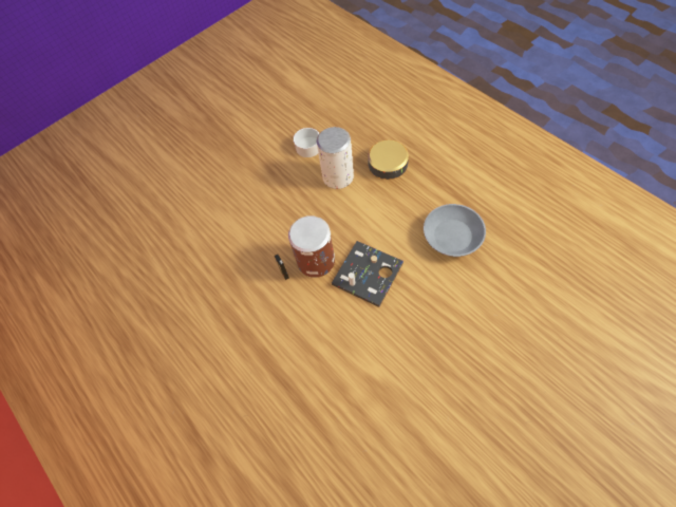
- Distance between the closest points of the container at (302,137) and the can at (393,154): 4.4 inches
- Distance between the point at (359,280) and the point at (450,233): 8.0 inches
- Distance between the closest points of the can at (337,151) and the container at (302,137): 1.9 inches
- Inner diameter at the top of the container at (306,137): 2.2 inches
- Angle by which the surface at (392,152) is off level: 0°
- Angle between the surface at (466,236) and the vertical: 88°
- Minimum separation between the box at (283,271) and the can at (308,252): 1.0 inches
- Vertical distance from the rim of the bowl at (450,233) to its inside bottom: 0.9 inches
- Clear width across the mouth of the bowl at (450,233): 4.3 inches
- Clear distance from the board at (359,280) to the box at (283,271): 3.3 inches
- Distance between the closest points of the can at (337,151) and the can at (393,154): 1.4 inches
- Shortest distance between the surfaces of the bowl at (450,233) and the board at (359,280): 2.3 inches
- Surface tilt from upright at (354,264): 90°
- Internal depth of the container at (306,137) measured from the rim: 1.1 inches
